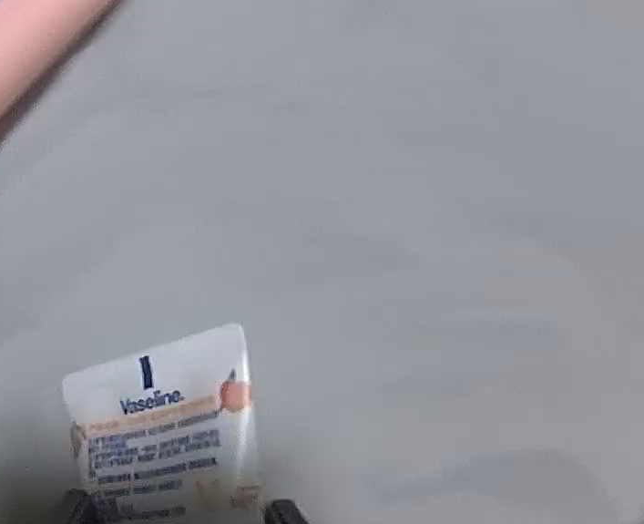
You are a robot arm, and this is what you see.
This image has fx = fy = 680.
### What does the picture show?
A white Vaseline tube with orange and blue print is at the gripper's dark tips over a plain grey surface, with something pink in the top left corner.

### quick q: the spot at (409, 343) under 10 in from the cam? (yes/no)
Yes.

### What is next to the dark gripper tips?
A white Vaseline tube is next to the gripper tips.

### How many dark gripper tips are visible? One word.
Two

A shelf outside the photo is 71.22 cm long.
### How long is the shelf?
The shelf is 71.22 cm long.

